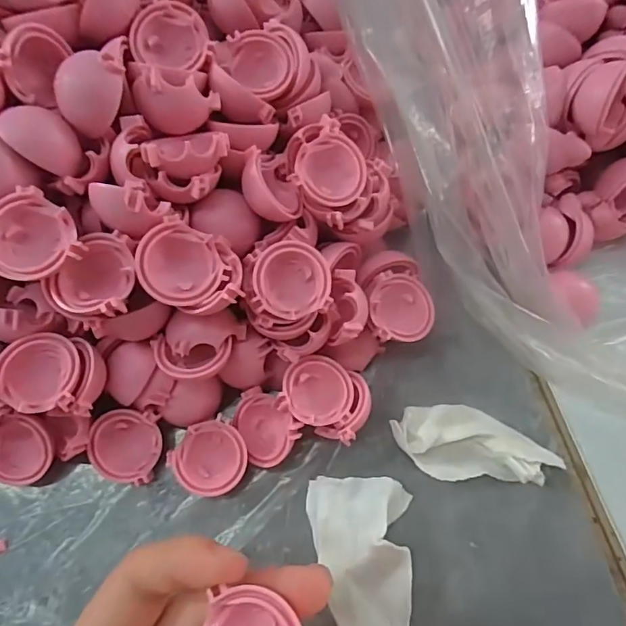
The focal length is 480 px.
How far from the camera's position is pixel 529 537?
0.196 m

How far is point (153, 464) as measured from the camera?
0.650 feet

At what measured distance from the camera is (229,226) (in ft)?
0.615

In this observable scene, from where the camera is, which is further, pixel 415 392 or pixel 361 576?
pixel 415 392

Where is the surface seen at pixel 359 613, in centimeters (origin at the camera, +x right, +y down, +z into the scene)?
(1.8, 11.4, 18.0)

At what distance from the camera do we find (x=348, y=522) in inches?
7.47

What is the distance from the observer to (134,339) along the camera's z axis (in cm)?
19.0

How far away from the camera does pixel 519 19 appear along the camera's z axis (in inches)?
7.71

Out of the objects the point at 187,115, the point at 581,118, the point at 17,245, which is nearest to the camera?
the point at 17,245

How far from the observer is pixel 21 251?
0.537 feet

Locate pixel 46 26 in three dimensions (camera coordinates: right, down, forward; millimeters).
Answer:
(-97, -104, 173)

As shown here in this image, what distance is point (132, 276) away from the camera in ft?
0.547

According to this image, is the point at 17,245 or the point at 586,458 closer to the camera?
the point at 17,245

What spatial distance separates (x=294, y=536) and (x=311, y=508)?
14 mm

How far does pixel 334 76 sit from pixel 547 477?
0.202 m

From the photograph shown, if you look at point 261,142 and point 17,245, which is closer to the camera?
point 17,245

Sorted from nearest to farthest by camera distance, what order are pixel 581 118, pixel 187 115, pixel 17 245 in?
pixel 17 245, pixel 187 115, pixel 581 118

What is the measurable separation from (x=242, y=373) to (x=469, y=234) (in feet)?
0.376

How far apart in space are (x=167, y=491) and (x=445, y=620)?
123mm

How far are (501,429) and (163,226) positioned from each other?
160 mm

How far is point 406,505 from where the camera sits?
200 millimetres

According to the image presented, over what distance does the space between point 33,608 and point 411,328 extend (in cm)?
18.7

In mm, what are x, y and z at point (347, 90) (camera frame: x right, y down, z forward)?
(16, -103, 220)
